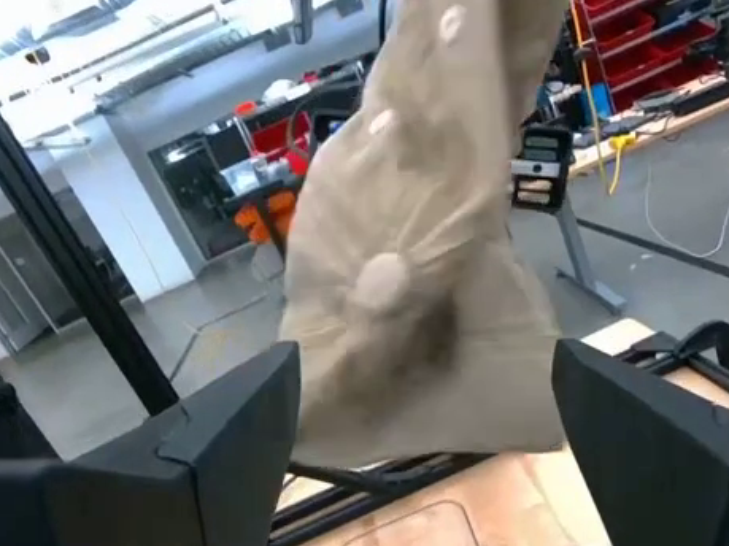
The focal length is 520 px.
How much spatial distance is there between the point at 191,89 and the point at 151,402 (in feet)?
17.296

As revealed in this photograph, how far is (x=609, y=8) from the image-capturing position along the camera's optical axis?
15.189 feet

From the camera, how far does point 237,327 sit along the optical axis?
14.896ft

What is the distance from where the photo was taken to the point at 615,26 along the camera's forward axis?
15.461 feet

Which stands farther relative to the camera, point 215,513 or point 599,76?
point 599,76

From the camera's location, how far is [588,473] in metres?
0.090

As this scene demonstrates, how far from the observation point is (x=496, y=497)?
713 millimetres

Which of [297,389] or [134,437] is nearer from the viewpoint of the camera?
[134,437]

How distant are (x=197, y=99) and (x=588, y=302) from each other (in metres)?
4.424

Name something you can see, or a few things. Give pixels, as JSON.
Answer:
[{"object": "hat", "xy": [420, 223]}]

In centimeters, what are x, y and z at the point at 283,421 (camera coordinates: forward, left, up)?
(9.2, 1.4, -2.7)

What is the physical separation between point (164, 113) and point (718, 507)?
19.483 ft

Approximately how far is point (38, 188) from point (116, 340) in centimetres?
20.9

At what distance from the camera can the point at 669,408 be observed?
0.234 feet

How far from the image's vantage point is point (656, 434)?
0.071 m

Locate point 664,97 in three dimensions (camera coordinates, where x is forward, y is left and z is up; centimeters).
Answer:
(255.5, -153.4, 89.6)

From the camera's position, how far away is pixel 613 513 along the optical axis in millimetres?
82

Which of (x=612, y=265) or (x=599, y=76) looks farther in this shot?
(x=599, y=76)
